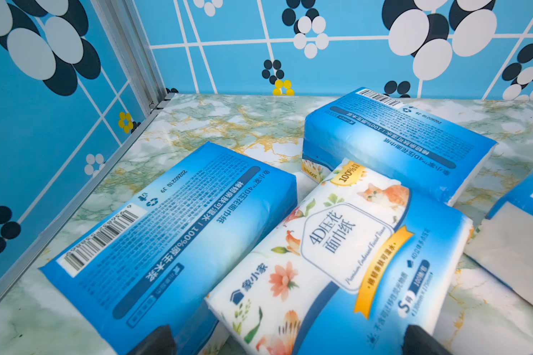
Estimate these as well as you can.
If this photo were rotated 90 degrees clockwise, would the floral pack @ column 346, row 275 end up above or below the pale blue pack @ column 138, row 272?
below
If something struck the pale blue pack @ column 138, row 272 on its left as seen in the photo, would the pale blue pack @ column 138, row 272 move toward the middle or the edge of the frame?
the middle
